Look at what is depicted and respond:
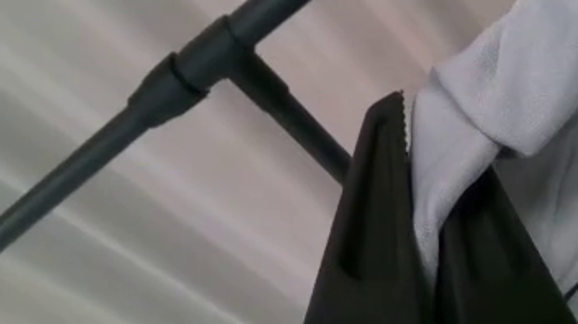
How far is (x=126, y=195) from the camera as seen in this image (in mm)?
1263

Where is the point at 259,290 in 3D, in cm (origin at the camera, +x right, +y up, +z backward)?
(-6.6, -33.5, -143.8)

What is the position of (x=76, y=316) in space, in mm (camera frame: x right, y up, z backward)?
(-517, -383, -1432)

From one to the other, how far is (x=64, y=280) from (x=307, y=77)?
0.758 metres

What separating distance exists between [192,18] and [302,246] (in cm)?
62.5

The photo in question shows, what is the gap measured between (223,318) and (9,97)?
2.394ft

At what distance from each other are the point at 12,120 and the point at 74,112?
5.19 inches

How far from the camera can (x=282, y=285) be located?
1.455 metres

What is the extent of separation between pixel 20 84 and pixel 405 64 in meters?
0.771

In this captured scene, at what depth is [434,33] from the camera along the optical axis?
1023 mm

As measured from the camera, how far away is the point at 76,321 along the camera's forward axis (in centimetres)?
144.1

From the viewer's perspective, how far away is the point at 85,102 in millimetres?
1130

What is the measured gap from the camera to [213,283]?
138.1 cm

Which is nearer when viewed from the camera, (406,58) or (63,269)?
(406,58)

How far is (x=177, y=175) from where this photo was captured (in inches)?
48.60

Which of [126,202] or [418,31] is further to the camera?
[126,202]

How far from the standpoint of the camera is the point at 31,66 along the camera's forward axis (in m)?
1.091

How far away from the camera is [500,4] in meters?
0.990

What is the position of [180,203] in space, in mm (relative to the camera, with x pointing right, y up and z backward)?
(-241, -95, -1290)

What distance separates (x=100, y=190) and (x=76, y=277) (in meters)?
0.258
